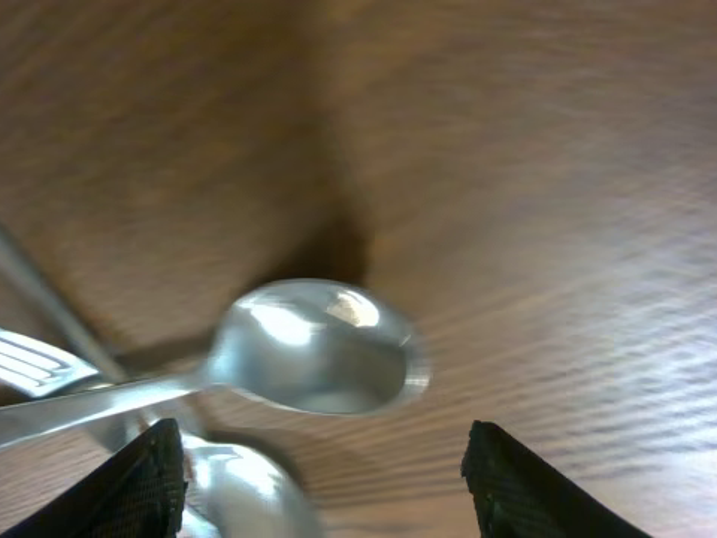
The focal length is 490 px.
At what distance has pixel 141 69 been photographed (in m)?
0.12

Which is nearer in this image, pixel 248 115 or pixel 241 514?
pixel 248 115

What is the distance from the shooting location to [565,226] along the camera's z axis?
0.400 ft

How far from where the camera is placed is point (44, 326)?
152 mm

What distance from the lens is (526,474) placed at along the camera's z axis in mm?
72

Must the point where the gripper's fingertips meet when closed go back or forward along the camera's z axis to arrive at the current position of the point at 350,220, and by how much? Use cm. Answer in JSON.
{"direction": "forward", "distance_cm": 3.3}

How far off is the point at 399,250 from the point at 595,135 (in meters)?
0.05

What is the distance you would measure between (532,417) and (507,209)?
63 millimetres

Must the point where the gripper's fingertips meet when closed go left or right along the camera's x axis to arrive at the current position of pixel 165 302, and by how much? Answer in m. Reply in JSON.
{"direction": "left", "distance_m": 0.052}

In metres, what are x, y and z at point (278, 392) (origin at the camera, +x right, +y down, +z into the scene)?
(-0.023, 0.035, 0.135)

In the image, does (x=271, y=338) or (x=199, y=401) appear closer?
(x=271, y=338)

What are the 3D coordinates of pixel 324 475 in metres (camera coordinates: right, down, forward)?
(-0.011, 0.069, 0.161)

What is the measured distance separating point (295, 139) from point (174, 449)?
76 mm

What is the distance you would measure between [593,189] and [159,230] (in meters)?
0.11

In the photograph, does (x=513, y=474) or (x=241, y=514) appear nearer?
(x=513, y=474)

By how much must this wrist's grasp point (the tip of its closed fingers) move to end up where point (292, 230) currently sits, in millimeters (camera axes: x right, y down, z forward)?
(-11, -45, 36)

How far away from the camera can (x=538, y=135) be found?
0.12 meters

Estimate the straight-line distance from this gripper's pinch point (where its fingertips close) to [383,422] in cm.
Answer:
5.9

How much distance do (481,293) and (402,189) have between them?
3.5 cm

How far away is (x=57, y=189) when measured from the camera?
134 mm

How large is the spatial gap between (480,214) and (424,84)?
0.03 m

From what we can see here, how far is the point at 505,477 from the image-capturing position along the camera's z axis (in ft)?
0.25

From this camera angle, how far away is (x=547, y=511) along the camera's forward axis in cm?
6.5

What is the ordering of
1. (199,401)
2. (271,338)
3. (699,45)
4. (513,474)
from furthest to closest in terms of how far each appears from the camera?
(199,401) → (271,338) → (699,45) → (513,474)

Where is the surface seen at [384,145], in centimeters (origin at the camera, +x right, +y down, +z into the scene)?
(0.6, -3.0, 11.9)

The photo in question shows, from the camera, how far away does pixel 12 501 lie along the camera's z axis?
18.8 centimetres

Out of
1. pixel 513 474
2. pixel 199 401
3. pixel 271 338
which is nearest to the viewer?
pixel 513 474
